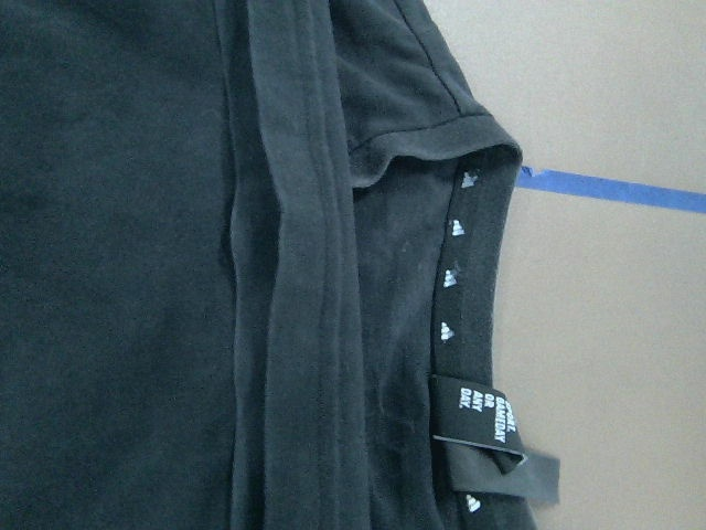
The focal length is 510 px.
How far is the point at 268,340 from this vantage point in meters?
0.157

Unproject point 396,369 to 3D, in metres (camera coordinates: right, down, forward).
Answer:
(0.015, 0.037, 0.176)

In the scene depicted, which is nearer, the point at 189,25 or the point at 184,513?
the point at 184,513

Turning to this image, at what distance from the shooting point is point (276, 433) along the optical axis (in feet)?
0.504

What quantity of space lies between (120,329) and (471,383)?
0.116 meters

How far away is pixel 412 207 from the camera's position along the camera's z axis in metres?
0.191

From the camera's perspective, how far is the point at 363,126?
0.629 ft

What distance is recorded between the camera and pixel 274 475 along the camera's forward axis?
0.496 ft

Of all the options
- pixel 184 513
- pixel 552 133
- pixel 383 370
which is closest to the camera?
pixel 184 513

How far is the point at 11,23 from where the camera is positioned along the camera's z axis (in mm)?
156

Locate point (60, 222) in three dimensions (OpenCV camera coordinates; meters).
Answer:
(-0.087, -0.012, 0.151)

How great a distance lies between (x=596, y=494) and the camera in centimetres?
20.0

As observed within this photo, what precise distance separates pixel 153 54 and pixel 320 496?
0.152m

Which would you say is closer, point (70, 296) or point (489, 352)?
point (70, 296)

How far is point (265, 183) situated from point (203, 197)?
20 mm

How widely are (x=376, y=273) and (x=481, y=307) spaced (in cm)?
4.3

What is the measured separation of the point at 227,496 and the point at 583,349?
148mm

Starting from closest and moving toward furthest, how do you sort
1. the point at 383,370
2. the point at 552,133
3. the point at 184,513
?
the point at 184,513
the point at 383,370
the point at 552,133

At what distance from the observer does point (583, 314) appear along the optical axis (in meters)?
0.213

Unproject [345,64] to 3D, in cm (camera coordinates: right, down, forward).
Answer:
(-0.3, -7.5, 19.3)

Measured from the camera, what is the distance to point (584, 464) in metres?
0.200

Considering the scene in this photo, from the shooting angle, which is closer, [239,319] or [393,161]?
[239,319]

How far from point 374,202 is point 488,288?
5.4 centimetres
